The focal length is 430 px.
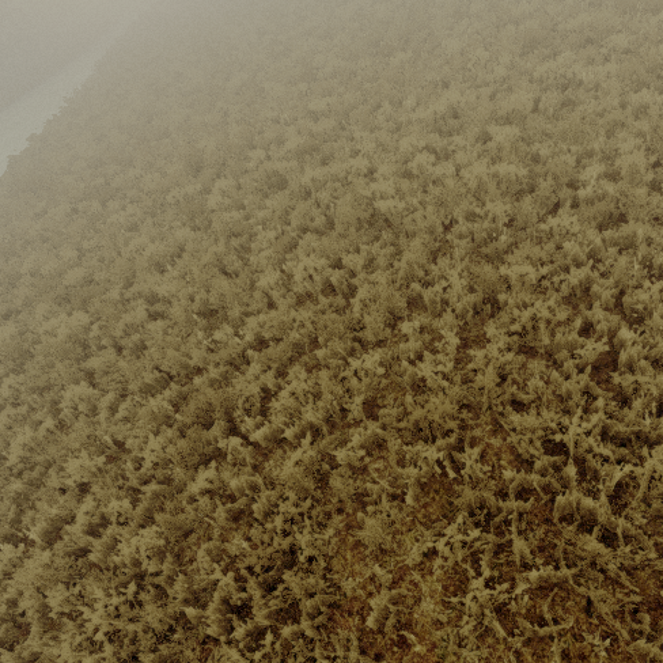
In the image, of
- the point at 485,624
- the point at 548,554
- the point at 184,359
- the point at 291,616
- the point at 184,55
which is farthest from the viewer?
the point at 184,55

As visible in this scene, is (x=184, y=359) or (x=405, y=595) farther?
(x=184, y=359)

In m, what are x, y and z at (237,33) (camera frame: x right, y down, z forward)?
(-5.09, -16.21, 23.27)

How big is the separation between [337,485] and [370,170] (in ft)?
23.7

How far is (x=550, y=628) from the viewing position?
3.56 metres

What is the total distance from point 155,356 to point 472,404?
5.38 metres

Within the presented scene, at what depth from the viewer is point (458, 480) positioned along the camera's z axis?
4.96 m

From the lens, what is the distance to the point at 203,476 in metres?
5.67

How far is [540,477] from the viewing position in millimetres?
4424

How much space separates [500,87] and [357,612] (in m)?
10.9

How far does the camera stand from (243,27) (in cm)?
2410

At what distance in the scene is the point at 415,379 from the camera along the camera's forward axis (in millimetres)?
5931

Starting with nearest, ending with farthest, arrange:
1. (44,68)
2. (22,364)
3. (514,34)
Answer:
1. (22,364)
2. (514,34)
3. (44,68)

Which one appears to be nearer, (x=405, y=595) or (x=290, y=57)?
(x=405, y=595)

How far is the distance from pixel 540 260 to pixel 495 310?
108 centimetres

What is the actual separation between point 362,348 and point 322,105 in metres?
8.59

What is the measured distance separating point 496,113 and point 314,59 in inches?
394

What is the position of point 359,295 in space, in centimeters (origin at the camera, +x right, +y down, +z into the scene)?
(44, -57, 675)

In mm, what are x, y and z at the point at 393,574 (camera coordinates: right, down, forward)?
(649, 2510, 4572)

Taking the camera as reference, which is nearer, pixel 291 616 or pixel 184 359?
pixel 291 616

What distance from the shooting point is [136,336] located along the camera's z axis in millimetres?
8404

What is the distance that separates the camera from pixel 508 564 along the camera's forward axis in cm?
429

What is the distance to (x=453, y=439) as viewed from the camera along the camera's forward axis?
4.91 m
